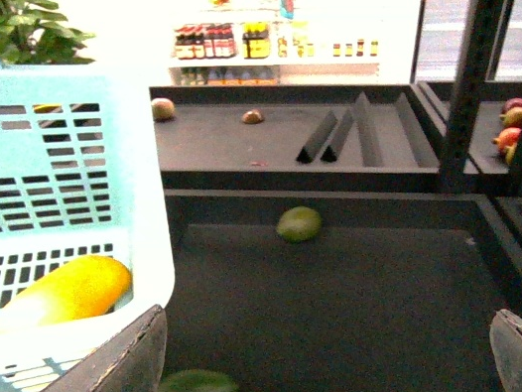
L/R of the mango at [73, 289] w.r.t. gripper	left
